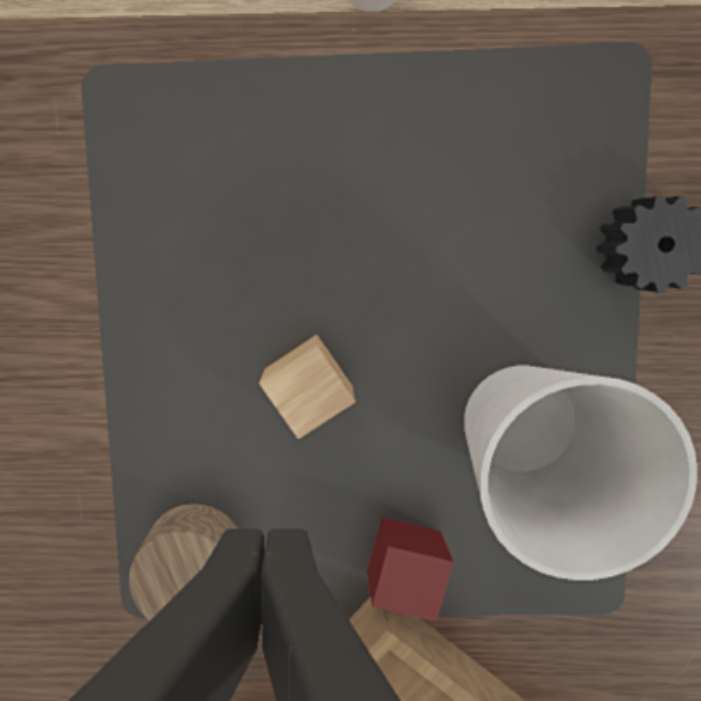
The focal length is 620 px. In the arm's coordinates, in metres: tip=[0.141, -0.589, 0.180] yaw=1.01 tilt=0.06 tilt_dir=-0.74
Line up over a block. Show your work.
Block: pixel (307, 386)
Going straight down, the gripper lands at: (295, 380)
Error right in the picture ≈ 0.007 m
Error up in the picture ≈ -0.003 m
Picture right, in the arm's axes = (cos(yaw), sin(yaw)) = (cos(1.01), sin(1.01)) = (0.532, 0.847)
Picture up, in the arm's axes = (-sin(yaw), cos(yaw)) = (-0.847, 0.532)
Move = error right × picture right + error up × picture up = 0.007 × (0.532, 0.847) + (-0.003) × (-0.847, 0.532) = (0.006, 0.004) m
New position = tip + move = (0.141, -0.589) + (0.006, 0.004) = (0.147, -0.585) m
Length of the move = √(0.006² + 0.004²) = 0.007 m
Already lined up (within 0.02 m)? 0.007 < 0.02, so yes
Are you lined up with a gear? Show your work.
Gear: pixel (655, 243)
Going straight down, the gripper lands at: (295, 380)
Error right in the picture ≈ 0.178 m
Error up in the picture ≈ 0.067 m
Picture right, in the arm's axes = (cos(yaw), sin(yaw)) = (cos(1.01), sin(1.01)) = (0.532, 0.847)
Picture up, in the arm's axes = (-sin(yaw), cos(yaw)) = (-0.847, 0.532)
Move = error right × picture right + error up × picture up = 0.178 × (0.532, 0.847) + 0.067 × (-0.847, 0.532) = (0.038, 0.186) m
New position = tip + move = (0.141, -0.589) + (0.038, 0.186) = (0.179, -0.403) m
Length of the move = √(0.038² + 0.186²) = 0.190 m
Lined up (within 0.02 m)? 0.190 ≥ 0.02, so no
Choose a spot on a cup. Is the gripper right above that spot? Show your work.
Cup: pixel (579, 469)
Going straight down, the gripper lands at: (295, 380)
Error right in the picture ≈ 0.147 m
Error up in the picture ≈ -0.050 m
Picture right, in the arm's axes = (cos(yaw), sin(yaw)) = (cos(1.01), sin(1.01)) = (0.532, 0.847)
Picture up, in the arm's axes = (-sin(yaw), cos(yaw)) = (-0.847, 0.532)
Move = error right × picture right + error up × picture up = 0.147 × (0.532, 0.847) + (-0.050) × (-0.847, 0.532) = (0.121, 0.098) m
New position = tip + move = (0.141, -0.589) + (0.121, 0.098) = (0.262, -0.491) m
Length of the move = √(0.121² + 0.098²) = 0.156 m
Lined up (within 0.02 m)? 0.156 ≥ 0.02, so no
